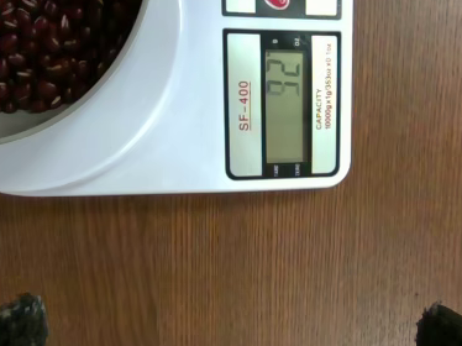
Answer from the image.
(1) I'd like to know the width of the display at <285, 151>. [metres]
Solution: Something like 0.018 m.
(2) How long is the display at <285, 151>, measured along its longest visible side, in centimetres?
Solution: I'd guess 5.2 cm.
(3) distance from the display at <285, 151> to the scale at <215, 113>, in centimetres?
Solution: I'd say 3.8 cm.
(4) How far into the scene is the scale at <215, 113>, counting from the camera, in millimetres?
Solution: That's 184 mm.
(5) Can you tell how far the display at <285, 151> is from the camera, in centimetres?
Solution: 19.2 cm from the camera.
